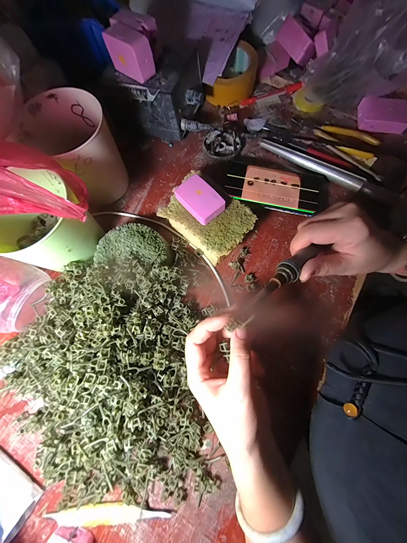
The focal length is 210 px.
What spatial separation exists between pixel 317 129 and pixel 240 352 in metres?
0.433

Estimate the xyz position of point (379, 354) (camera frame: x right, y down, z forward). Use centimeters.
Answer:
(15.8, 7.5, 19.0)

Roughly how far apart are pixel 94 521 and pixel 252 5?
819 mm

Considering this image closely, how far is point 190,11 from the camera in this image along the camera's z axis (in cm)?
40.2

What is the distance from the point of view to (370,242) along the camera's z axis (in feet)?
0.684

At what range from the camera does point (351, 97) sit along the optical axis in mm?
391

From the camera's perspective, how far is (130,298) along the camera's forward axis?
0.942 feet

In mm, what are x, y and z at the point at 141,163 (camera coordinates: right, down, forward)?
(-115, -200, 391)

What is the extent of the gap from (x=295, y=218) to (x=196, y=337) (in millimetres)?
260

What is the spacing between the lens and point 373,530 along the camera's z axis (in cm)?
14.6

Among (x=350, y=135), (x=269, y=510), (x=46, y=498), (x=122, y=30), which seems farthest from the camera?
(x=350, y=135)

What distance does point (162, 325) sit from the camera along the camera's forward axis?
0.283 metres

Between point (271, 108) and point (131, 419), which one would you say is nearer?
point (131, 419)

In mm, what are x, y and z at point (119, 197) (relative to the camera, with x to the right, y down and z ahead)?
(-147, -129, 367)

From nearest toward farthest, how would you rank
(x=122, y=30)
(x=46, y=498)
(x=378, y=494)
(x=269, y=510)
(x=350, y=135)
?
(x=378, y=494) → (x=269, y=510) → (x=46, y=498) → (x=122, y=30) → (x=350, y=135)

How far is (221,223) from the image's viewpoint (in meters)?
0.307

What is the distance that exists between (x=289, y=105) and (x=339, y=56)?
0.119 metres

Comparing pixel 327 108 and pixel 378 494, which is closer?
pixel 378 494

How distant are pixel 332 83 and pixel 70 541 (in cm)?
71.4

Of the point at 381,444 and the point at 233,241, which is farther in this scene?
the point at 233,241

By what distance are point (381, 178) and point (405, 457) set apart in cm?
39.6

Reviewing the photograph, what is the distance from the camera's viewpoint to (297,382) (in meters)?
0.285

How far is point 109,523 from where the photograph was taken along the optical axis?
243 mm
